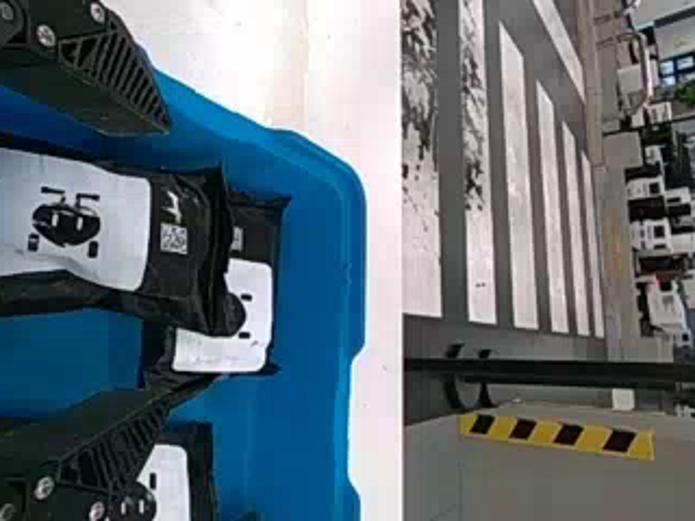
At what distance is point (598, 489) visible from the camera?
6.206 feet

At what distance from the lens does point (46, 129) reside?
0.213 m

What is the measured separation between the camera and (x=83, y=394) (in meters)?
0.227

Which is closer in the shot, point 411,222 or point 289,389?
point 289,389

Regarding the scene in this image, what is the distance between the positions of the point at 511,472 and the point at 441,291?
2.808 feet

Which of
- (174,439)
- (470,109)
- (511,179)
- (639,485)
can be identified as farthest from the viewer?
(511,179)

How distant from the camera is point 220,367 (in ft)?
0.862

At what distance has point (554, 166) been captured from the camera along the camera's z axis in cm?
431.2

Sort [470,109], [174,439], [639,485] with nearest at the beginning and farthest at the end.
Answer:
[174,439]
[639,485]
[470,109]

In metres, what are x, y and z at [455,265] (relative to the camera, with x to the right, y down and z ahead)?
(0.547, 0.027, 2.423)

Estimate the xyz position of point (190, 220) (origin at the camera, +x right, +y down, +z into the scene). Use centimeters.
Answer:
(-7.9, -2.0, 23.4)

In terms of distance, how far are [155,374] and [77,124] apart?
128 millimetres

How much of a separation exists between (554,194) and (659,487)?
2.909 metres

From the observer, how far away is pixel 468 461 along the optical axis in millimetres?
2215

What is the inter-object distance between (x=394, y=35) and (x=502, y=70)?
126.71 inches

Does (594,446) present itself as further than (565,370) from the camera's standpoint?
Yes

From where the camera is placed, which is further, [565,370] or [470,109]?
[470,109]

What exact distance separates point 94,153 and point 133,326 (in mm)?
92

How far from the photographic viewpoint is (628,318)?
6178 millimetres

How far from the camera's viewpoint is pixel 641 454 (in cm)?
182.8

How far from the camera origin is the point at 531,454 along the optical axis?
2062 mm

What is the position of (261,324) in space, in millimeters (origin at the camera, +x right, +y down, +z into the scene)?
(-52, 39, 287)

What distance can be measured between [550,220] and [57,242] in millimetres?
4231
